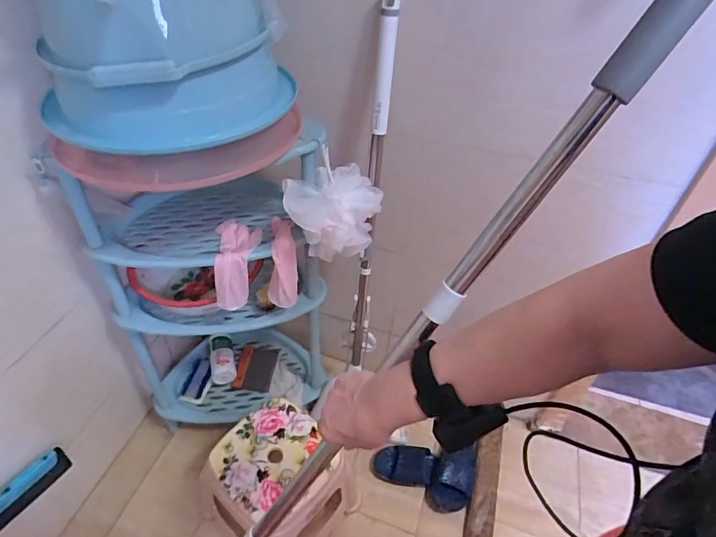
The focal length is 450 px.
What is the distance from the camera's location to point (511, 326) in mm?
366

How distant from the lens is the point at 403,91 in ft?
2.61

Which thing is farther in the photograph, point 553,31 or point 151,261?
point 151,261

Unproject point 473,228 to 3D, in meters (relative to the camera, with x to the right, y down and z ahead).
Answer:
(0.253, -0.089, 1.029)

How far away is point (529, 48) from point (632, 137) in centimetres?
25.1

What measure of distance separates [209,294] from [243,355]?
1.064 feet

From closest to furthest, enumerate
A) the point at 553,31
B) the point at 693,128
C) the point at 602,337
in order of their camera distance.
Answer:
the point at 602,337
the point at 553,31
the point at 693,128

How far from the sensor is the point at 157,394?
3.742 ft

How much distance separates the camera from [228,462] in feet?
3.10

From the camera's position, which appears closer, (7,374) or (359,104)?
(7,374)

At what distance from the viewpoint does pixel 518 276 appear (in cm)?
101.3

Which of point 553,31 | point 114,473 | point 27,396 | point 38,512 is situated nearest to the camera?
point 553,31

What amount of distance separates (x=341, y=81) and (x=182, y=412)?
94.6 cm

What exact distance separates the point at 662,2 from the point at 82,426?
3.997ft

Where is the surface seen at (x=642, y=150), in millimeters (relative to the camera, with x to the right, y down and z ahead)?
(486, -203, 814)

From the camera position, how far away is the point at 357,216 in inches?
31.79

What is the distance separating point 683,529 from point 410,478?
99.3 centimetres

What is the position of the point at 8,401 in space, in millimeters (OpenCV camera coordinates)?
(-666, 253, 823)

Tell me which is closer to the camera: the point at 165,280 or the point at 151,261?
the point at 151,261

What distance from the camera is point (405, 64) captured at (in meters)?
0.76

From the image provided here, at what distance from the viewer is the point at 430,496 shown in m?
1.16

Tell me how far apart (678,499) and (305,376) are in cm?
108.4

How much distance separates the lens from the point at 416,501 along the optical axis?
115.3 cm
